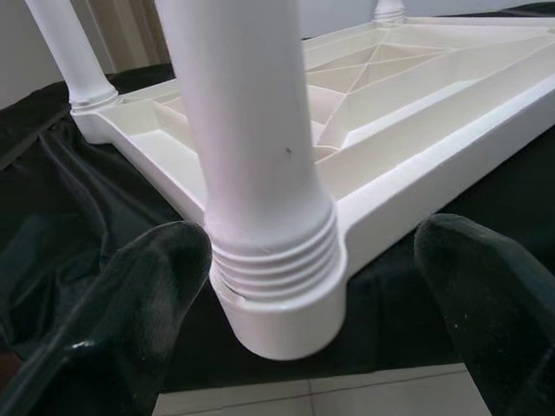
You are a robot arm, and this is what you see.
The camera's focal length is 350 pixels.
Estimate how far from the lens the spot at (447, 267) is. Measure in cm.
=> 8.5 centimeters from the camera.
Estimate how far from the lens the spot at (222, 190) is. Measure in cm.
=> 10.6 centimeters from the camera.
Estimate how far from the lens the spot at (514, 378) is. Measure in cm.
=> 6.7 centimeters from the camera.
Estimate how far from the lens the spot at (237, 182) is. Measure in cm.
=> 10.2 centimeters from the camera.
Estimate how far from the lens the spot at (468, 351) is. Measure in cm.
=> 7.8 centimeters from the camera.
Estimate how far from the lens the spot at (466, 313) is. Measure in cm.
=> 8.1 centimeters from the camera.
